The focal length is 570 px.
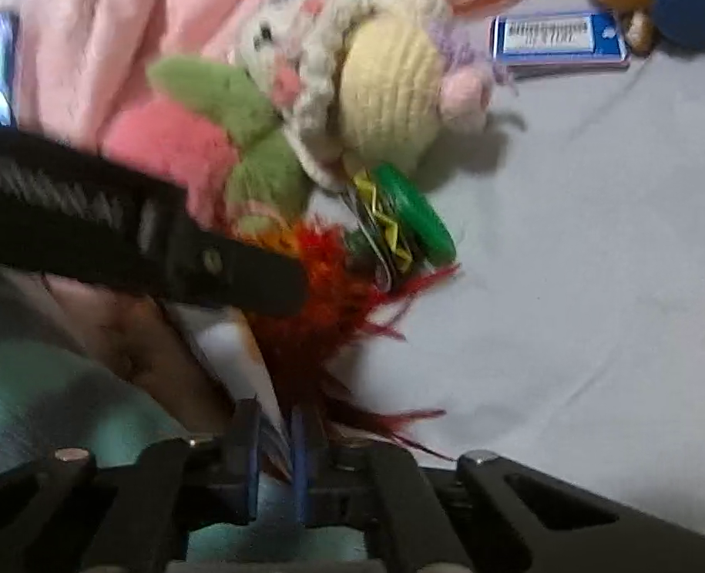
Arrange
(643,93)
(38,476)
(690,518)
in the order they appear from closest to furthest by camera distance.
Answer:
(38,476)
(690,518)
(643,93)

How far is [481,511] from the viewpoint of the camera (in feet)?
0.251

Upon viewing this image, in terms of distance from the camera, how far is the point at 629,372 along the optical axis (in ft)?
0.518

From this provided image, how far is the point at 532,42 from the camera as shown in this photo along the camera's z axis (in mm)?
210

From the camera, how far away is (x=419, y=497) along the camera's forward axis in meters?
0.079

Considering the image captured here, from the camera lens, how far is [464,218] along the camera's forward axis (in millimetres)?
199

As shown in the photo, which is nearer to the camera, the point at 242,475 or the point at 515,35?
the point at 242,475

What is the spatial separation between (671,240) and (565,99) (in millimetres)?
69

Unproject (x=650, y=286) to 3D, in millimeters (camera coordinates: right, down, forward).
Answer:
(94, 0, 164)

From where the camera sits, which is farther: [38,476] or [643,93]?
[643,93]

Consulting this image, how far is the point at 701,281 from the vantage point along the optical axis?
0.158m

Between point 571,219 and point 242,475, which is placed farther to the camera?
point 571,219

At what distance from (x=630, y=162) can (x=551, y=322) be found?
6.5 cm

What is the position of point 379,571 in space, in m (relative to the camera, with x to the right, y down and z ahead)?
(0.004, 0.032, 0.060)

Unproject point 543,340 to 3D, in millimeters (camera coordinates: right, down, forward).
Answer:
(60, 17, 173)

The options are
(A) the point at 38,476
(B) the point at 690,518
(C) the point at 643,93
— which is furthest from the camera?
(C) the point at 643,93

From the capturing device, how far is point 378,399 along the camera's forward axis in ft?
0.602

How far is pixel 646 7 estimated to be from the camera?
0.578ft

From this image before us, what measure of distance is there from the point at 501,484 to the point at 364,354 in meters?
0.112

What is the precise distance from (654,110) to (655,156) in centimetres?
2.1

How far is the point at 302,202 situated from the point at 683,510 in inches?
6.47

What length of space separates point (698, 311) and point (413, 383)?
0.095 meters

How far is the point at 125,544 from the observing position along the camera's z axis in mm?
60
